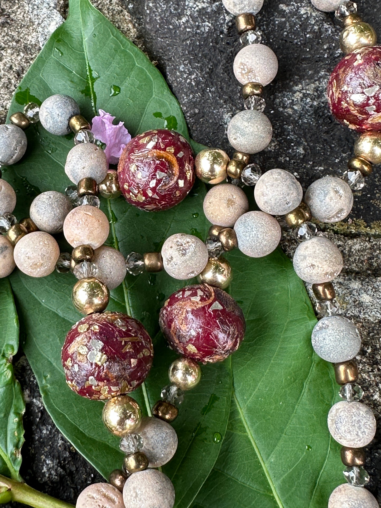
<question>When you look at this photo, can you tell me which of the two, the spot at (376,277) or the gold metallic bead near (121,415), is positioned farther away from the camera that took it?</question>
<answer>The spot at (376,277)</answer>
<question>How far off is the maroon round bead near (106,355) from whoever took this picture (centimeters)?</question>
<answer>16.5 cm</answer>
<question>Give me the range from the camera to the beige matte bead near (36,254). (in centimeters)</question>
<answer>17.7 cm</answer>
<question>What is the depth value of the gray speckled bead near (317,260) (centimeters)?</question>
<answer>17.7 cm</answer>
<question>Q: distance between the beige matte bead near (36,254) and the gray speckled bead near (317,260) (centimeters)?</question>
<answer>5.9 cm</answer>
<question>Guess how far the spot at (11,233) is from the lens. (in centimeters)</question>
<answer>18.3 cm</answer>
